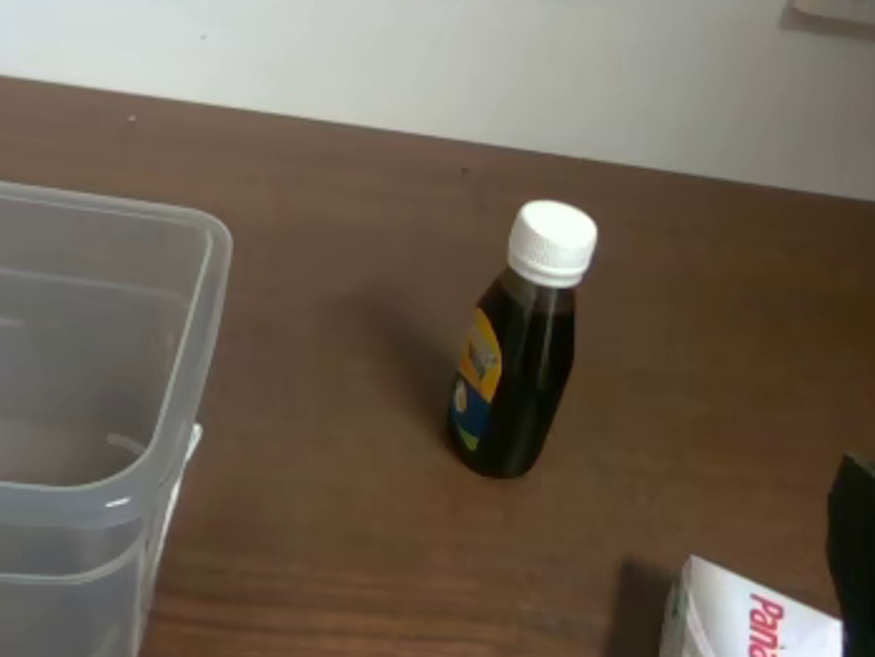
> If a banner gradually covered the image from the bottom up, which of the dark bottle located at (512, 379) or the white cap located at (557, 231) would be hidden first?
the dark bottle
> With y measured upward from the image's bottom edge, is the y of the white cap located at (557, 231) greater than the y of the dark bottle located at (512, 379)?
yes
